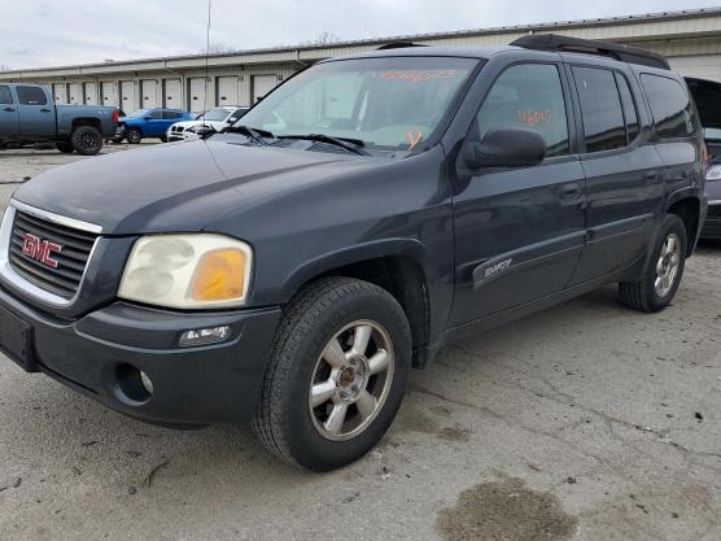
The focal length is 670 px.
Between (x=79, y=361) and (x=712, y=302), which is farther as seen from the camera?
(x=712, y=302)

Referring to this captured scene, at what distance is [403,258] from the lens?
281cm

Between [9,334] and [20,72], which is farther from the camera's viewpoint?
[20,72]

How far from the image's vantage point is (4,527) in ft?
7.40

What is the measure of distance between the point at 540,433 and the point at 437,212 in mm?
1145

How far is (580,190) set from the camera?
366 centimetres

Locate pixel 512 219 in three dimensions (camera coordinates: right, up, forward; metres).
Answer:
(0.73, 0.24, 3.21)

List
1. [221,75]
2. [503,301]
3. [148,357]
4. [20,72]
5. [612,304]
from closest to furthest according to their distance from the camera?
[148,357] → [503,301] → [612,304] → [221,75] → [20,72]

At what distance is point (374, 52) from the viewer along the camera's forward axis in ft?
12.5

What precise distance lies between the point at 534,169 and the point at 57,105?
17060 millimetres

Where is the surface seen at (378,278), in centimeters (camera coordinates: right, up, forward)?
(8, -3, 289)

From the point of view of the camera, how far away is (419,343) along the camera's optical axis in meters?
3.00

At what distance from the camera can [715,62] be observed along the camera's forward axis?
19149 mm

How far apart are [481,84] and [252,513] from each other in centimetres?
214

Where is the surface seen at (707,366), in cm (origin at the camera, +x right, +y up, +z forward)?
(208, -58, 401)

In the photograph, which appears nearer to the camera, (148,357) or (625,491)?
(148,357)

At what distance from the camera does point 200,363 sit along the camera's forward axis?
2.16 metres

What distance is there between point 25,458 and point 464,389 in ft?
6.87

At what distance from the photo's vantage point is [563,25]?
20912 mm

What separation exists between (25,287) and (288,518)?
1.32 metres

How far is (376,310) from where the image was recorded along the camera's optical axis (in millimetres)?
2603

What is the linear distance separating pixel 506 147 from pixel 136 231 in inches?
61.9

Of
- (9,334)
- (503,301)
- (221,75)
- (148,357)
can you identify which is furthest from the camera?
(221,75)
